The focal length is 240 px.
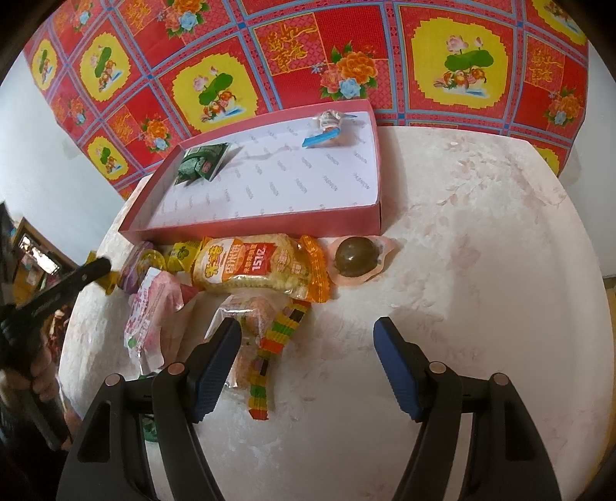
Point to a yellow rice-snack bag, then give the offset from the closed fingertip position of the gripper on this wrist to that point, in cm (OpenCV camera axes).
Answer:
(256,268), offset (-3.4, -3.0, 1.6)

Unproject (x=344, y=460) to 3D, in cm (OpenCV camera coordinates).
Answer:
(1.9, 10.9, 9.2)

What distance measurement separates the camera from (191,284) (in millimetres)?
171

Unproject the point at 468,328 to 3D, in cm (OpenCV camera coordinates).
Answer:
(9.4, 4.1, 11.1)

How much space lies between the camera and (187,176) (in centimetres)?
25.4

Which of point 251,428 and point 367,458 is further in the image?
point 251,428

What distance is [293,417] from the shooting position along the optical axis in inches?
4.42

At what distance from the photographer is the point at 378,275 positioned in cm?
14.6

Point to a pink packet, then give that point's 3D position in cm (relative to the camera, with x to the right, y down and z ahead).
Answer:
(153, 313), at (-9.7, 3.5, 12.2)

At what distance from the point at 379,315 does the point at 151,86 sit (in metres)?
0.38

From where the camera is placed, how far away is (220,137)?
0.28 m

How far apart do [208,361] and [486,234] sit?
18.5 centimetres

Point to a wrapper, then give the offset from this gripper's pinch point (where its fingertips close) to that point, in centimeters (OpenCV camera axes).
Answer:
(356, 256), offset (2.7, -3.7, 1.1)

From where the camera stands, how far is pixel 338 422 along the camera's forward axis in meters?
0.10

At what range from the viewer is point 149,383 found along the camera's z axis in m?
0.06

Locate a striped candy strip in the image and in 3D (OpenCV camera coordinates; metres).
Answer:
[275,349], at (-0.017, 0.048, 0.116)

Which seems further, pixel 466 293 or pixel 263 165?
pixel 263 165

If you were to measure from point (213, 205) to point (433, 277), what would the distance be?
0.696ft

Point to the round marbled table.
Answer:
[481, 238]

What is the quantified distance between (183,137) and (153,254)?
0.21 m

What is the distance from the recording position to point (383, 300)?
0.448 feet
